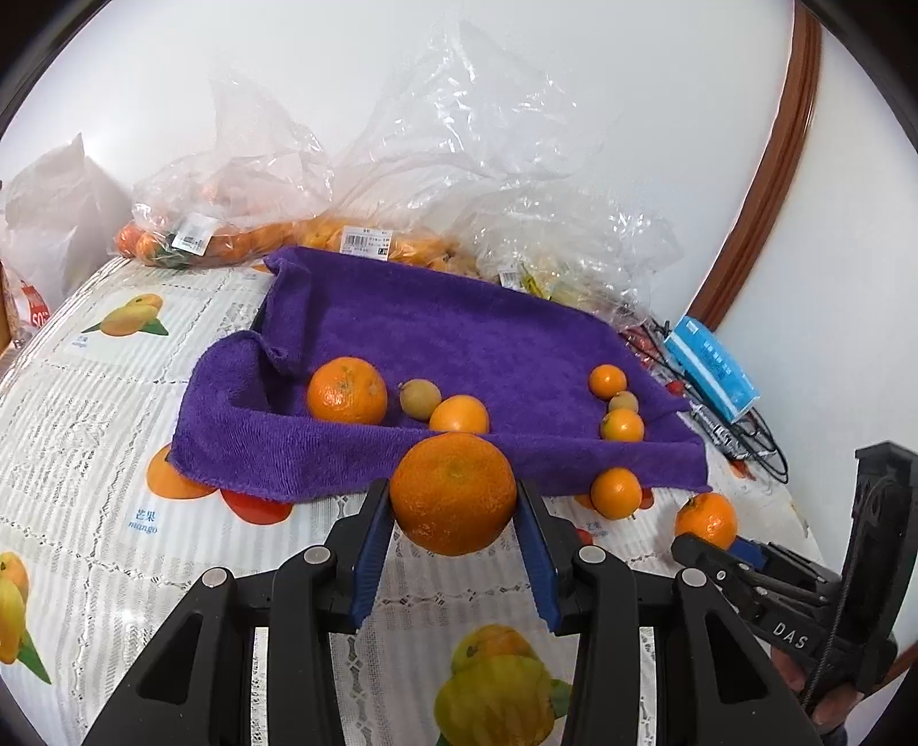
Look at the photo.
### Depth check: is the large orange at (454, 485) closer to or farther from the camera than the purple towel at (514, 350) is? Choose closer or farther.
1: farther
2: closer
2

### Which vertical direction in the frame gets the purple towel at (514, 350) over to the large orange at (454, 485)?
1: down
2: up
1

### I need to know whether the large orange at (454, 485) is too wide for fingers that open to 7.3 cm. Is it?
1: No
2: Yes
1

